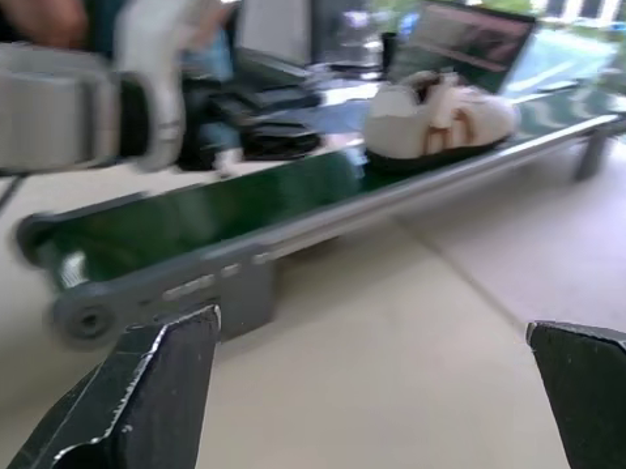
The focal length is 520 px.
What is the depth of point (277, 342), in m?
0.326
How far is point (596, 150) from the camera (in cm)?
53.4
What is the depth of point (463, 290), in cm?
37.8
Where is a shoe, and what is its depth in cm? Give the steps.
Position in the image: (429, 119)
Endpoints: (424, 72), (450, 161)
Size in the image = √((450 - 424)² + (161 - 72)²) = 93 px
Real size ≈ 6.7 cm
Depth = focal length × real size / size in the image = 520 × 6.7 / 93 = 37.5 cm
